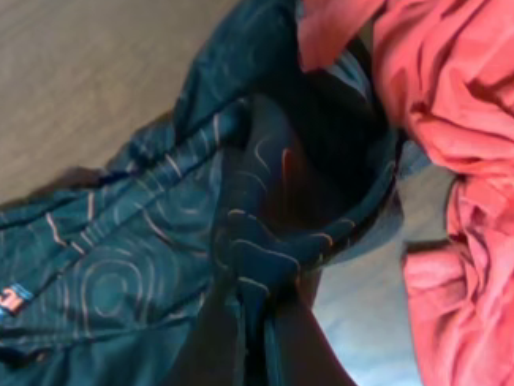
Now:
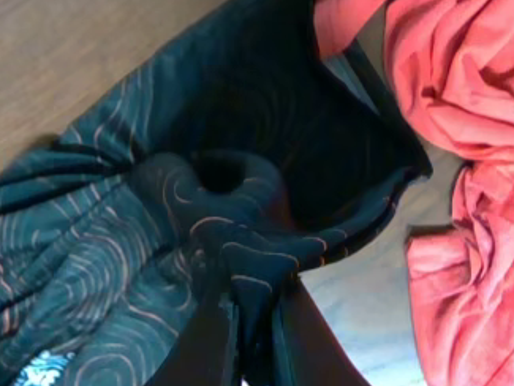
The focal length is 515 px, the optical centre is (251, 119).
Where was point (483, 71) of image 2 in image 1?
[471, 85]
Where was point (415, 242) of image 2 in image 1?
[411, 259]
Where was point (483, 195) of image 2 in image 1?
[476, 209]
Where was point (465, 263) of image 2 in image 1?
[462, 278]
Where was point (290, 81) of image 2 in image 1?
[280, 101]
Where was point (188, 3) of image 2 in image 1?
[179, 28]
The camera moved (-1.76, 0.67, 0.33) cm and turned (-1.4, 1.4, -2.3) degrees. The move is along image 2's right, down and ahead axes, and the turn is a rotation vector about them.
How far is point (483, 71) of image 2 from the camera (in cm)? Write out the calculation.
In image 1: (471, 85)
Lens distortion: small
Corrected for the turn = (471, 85) rotated by (1.4, -1.4, 2.3) degrees = (458, 81)
Shift in x = 458 − 483 = -25 px
Pixels from centre = 458 − 251 = 207 px
Depth = (focal length × move right − pixels from centre × move ahead) ÷ shift = (515 × (-1.76) − 207 × 0.33) ÷ (-25) = (-906.4 − 68.31) ÷ (-25) = -974.71 ÷ (-25) = 39.0 cm
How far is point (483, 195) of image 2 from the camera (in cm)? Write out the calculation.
In image 1: (476, 209)
Lens distortion: small
Corrected for the turn = (476, 209) rotated by (1.4, -1.4, 2.3) degrees = (457, 204)
Shift in x = 457 − 483 = -26 px
Pixels from centre = 457 − 251 = 206 px
Depth = (focal length × move right − pixels from centre × move ahead) ÷ shift = (515 × (-1.76) − 206 × 0.33) ÷ (-26) = (-906.4 − 67.98) ÷ (-26) = -974.38 ÷ (-26) = 37.5 cm
